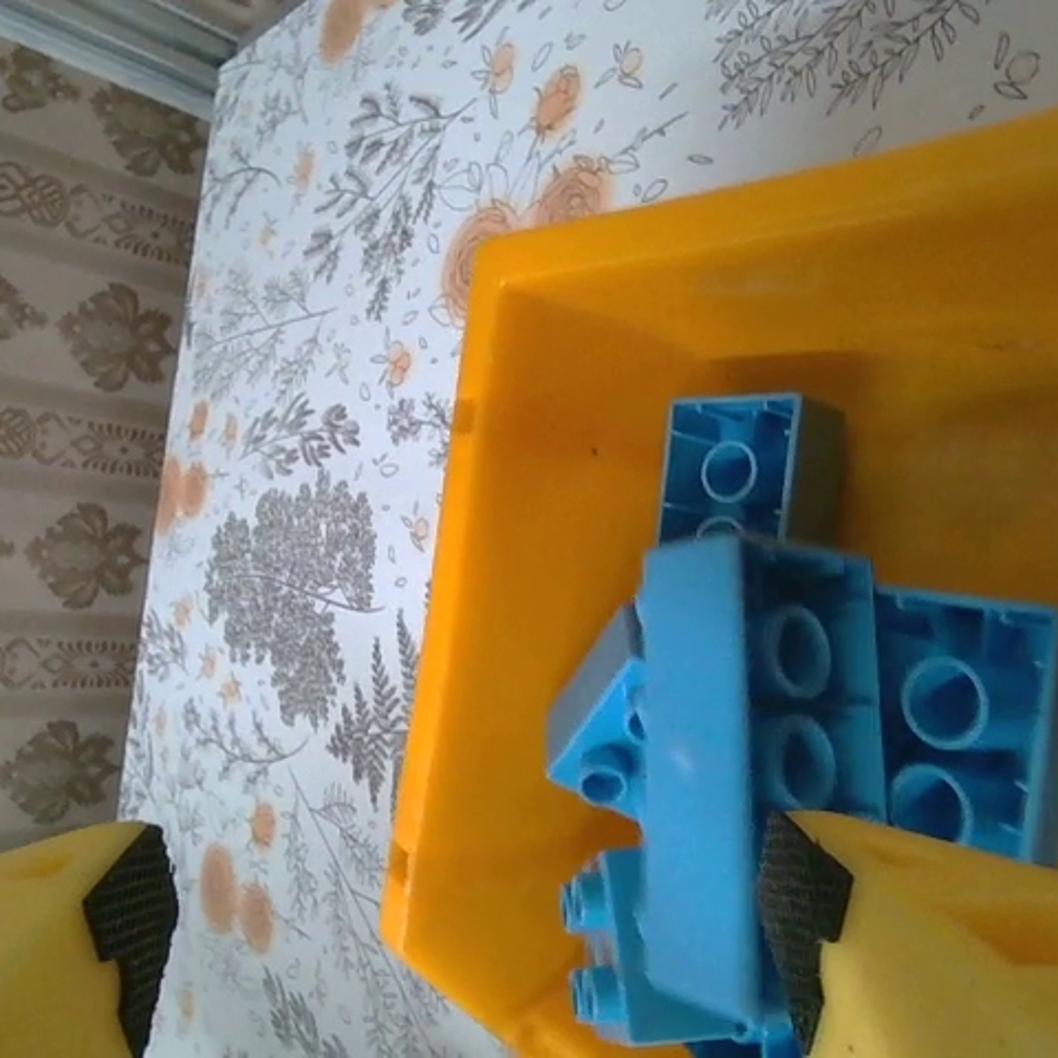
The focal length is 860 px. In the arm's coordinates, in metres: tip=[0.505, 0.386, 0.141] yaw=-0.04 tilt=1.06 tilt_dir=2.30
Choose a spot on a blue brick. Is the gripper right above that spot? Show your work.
Blue brick: pixel (761, 706)
Spot straight below the gripper: (713, 825)
Error right in the picture ≈ 0.005 m
Error up in the picture ≈ 0.016 m
Picture right, in the arm's axes = (cos(yaw), sin(yaw)) = (cos(-0.04), sin(-0.04)) = (0.999, -0.040)
Picture up, in the arm's axes = (-sin(yaw), cos(yaw)) = (0.040, 0.999)
Move = error right × picture right + error up × picture up = 0.005 × (0.999, -0.040) + 0.016 × (0.040, 0.999) = (0.006, 0.016) m
Goal = tip + move = (0.505, 0.386) + (0.006, 0.016) = (0.511, 0.402) m
Length of the move = √(0.006² + 0.016²) = 0.017 m
Lined up (within 0.02 m)? 0.017 < 0.02, so yes
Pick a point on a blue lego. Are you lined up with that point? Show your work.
Blue lego: pixel (754, 463)
Spot straight below the gripper: (713, 825)
Error right in the picture ≈ -0.013 m, after correcting for the viewing angle (in raw pixels, the point is right of the landing spot)
Error up in the picture ≈ 0.066 m
Picture right, in the arm's axes = (cos(yaw), sin(yaw)) = (cos(-0.04), sin(-0.04)) = (0.999, -0.040)
Picture up, in the arm's axes = (-sin(yaw), cos(yaw)) = (0.040, 0.999)
Move = error right × picture right + error up × picture up = -0.013 × (0.999, -0.040) + 0.066 × (0.040, 0.999) = (-0.010, 0.066) m
Goal = tip + move = (0.505, 0.386) + (-0.010, 0.066) = (0.495, 0.452) m
Length of the move = √((-0.010)² + 0.066²) = 0.067 m
Lined up (within 0.02 m)? 0.067 ≥ 0.02, so no
